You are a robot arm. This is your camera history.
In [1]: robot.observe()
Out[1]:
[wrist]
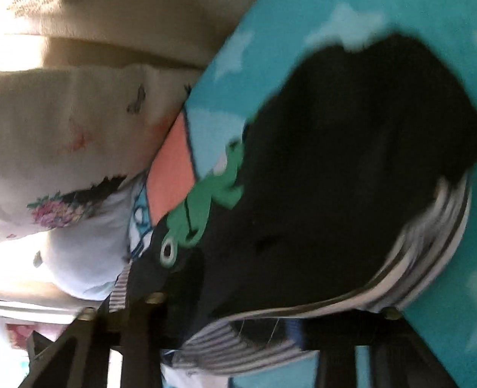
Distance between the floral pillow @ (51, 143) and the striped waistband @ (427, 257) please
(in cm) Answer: I get 27.0 centimetres.
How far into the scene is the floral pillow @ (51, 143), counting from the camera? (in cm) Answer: 15.8 centimetres from the camera.
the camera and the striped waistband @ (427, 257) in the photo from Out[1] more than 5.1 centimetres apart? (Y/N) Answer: Y
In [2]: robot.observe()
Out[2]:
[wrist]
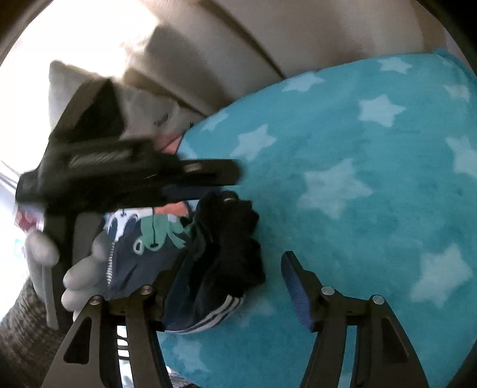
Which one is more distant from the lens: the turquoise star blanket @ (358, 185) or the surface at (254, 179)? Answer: Farther: the surface at (254, 179)
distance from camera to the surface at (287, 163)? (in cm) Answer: The depth is 16.7 centimetres.
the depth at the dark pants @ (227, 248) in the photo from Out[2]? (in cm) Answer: The dark pants @ (227, 248) in the photo from Out[2] sits about 12.7 centimetres away.
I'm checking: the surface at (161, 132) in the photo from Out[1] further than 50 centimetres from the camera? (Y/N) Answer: N
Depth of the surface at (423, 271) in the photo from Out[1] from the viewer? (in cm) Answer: It's about 6.8 centimetres away.
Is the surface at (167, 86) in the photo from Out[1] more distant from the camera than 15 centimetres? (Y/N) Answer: Y
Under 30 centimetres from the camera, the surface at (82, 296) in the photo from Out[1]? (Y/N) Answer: N
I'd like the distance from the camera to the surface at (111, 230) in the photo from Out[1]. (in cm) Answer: I'd say 34.3 centimetres.
